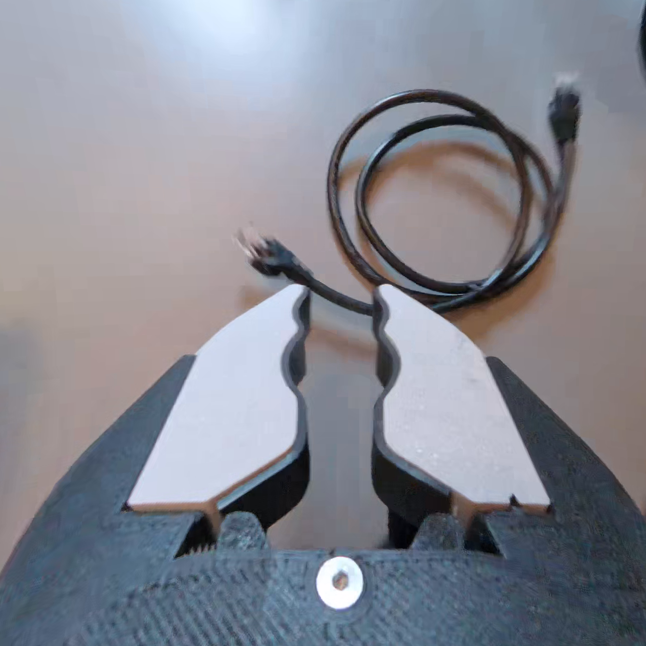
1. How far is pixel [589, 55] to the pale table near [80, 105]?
Approximately 11.7 in.
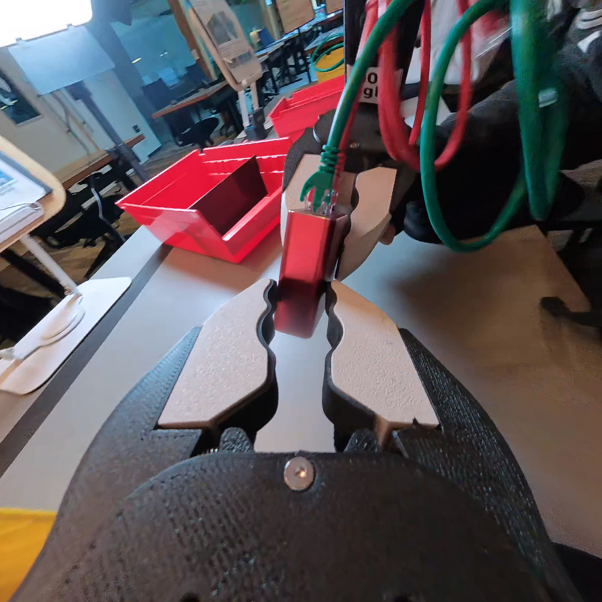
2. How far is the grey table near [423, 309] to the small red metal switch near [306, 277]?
Approximately 6.8 in.
